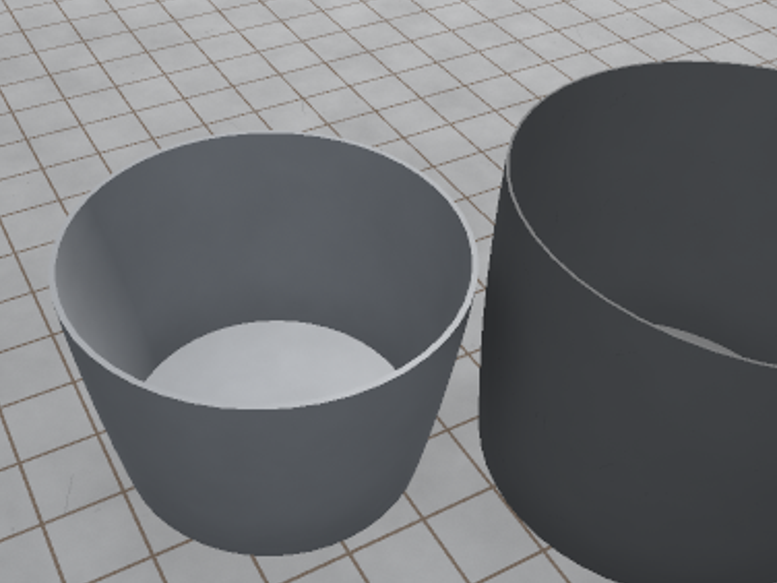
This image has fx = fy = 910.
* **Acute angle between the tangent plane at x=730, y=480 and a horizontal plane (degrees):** 87
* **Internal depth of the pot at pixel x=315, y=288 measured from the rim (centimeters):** 13.8
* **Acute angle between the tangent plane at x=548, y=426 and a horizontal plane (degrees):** 86
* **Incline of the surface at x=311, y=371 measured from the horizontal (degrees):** 0
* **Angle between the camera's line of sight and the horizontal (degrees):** 42
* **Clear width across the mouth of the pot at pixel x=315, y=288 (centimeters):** 20.7
